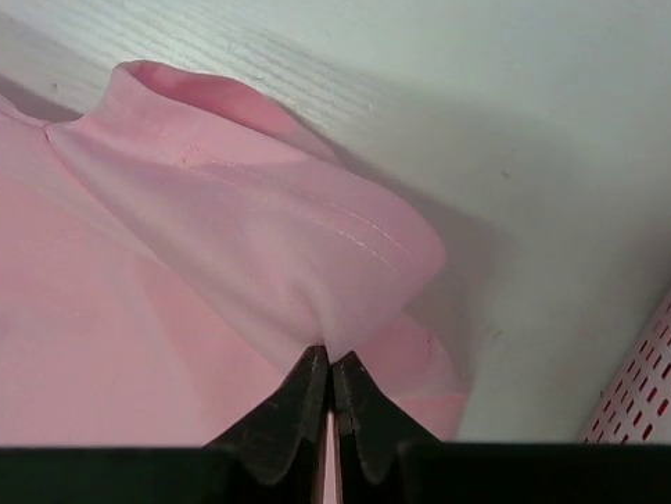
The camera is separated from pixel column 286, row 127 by 0.24 metres.
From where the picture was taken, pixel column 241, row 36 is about 0.24 metres away.
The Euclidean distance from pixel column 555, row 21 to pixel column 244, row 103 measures 0.14 metres.
